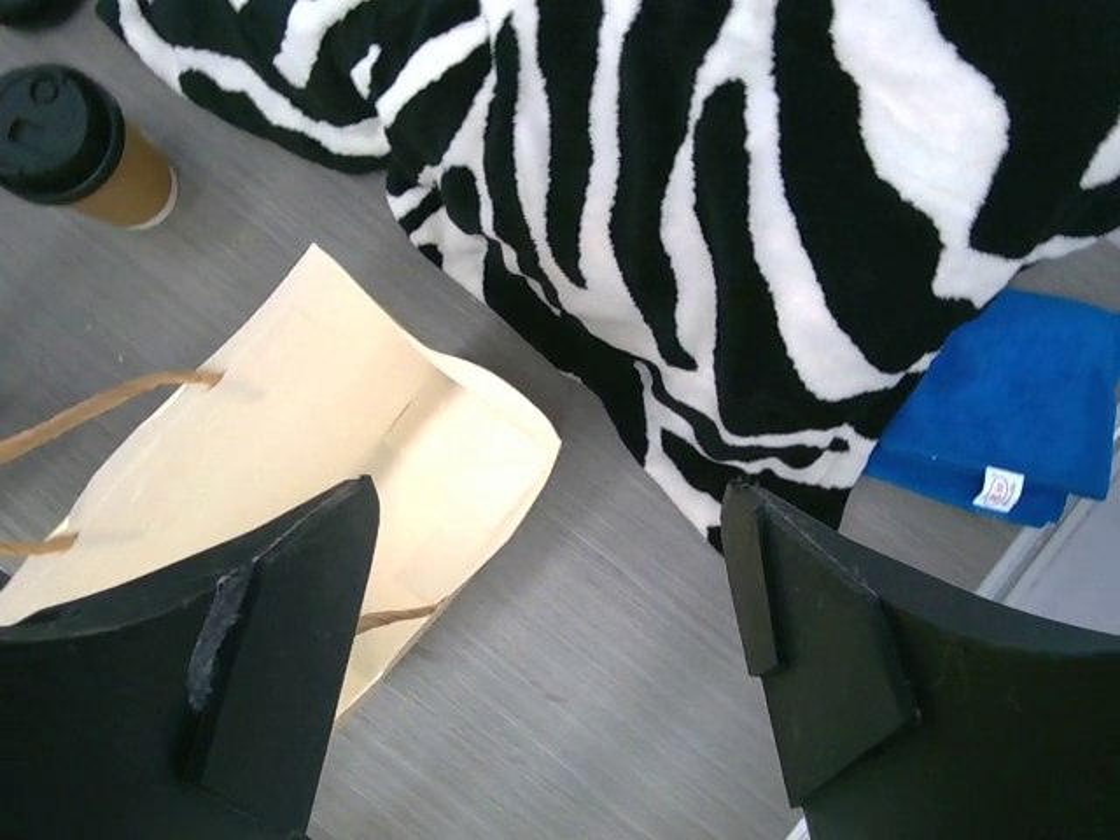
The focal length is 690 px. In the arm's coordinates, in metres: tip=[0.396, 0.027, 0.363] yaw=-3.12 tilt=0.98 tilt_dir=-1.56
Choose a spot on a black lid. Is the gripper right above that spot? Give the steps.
Black lid: at (60, 123)
Where the gripper would land: (548, 493)
Offset right in the image ≈ -0.299 m
Offset up in the image ≈ 0.222 m
Image right, in the arm's axes = (cos(yaw), sin(yaw)) = (cos(-3.12), sin(-3.12)) = (-1.000, -0.022)
Image up, in the arm's axes = (-sin(yaw), cos(yaw)) = (0.022, -1.000)
Move = offset right · image right + offset up · image up = -0.299 · (-1.000, -0.022) + 0.222 · (0.022, -1.000) = (0.304, -0.215) m
New position = tip + move = (0.396, 0.027) + (0.304, -0.215) = (0.700, -0.188) m
Length of the move = √(0.304² + (-0.215)²) = 0.372 m
Lined up (within 0.02 m)? 0.372 ≥ 0.02, so no
